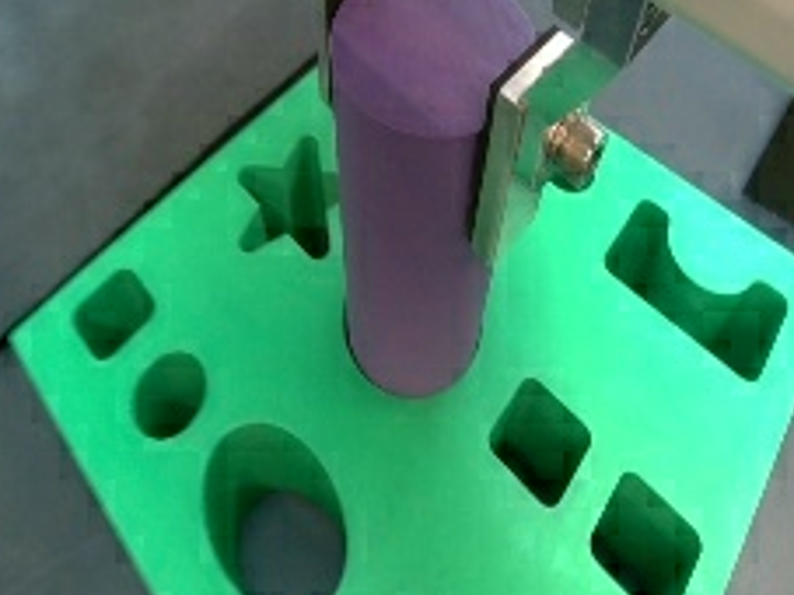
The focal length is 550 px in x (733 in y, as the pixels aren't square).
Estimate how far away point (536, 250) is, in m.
0.22
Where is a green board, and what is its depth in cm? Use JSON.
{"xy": [568, 523], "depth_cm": 17.3}
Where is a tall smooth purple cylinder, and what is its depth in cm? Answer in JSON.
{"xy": [417, 50], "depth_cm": 12.4}
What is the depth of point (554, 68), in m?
0.10
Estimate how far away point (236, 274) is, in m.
0.22
